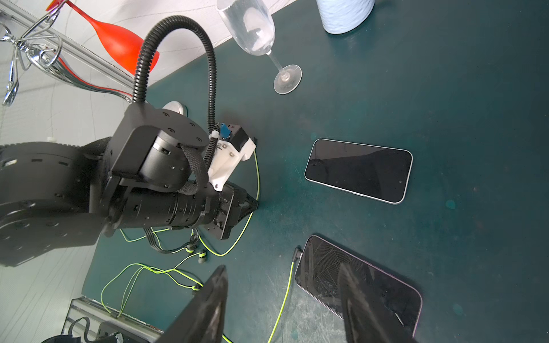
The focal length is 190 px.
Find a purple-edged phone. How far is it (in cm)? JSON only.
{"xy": [323, 256], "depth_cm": 27.4}
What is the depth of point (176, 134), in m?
0.169
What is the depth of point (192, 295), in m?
0.373
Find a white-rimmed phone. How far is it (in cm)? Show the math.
Position in the image: (363, 169)
Endpoints: (352, 193), (364, 144)
Size in pixels = sqrt((364 - 352)^2 + (193 - 144)^2) = 50 px
Physical size ≈ 7.2 cm
Depth = focal length * physical size / size in pixels = 190 * 7.2 / 50 = 27.4 cm
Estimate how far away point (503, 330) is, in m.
0.180
